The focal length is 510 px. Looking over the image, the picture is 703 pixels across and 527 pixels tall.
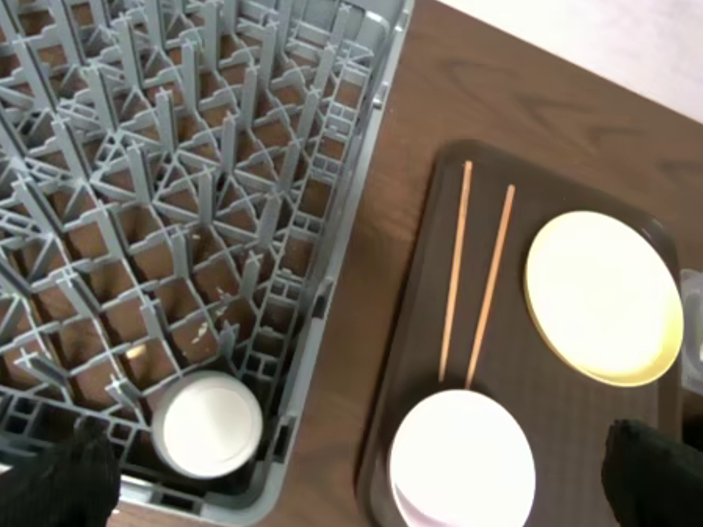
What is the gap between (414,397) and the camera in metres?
0.439

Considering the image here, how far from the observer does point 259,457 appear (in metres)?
0.341

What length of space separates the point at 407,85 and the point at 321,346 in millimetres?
317

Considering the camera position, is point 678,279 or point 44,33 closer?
point 44,33

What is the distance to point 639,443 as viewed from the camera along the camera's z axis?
0.263 feet

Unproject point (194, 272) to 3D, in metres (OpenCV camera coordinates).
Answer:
(-0.129, 0.008, 0.420)

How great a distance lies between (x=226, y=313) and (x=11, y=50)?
12.02 inches

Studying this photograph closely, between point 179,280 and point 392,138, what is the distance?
10.53 inches

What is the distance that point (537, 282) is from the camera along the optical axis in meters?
0.511

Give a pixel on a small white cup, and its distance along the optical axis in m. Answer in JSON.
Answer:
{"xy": [209, 424], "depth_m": 0.299}

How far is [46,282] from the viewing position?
0.381m

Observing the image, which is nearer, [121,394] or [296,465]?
[121,394]

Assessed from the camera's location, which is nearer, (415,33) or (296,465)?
(296,465)

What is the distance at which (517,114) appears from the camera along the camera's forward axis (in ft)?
1.974

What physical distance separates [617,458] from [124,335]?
0.376 meters

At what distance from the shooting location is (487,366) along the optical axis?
0.468 m

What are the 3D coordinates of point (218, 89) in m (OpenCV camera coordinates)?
(-0.128, -0.167, 0.490)

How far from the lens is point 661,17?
582 mm
